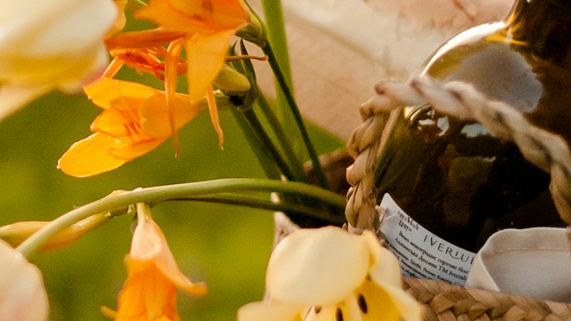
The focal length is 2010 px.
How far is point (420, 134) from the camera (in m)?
0.576
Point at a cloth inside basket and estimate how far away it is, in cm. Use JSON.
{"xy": [526, 264], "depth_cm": 55.4}
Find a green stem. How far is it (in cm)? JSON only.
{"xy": [197, 195], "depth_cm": 56.0}
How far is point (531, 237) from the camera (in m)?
0.553
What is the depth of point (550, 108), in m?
0.553
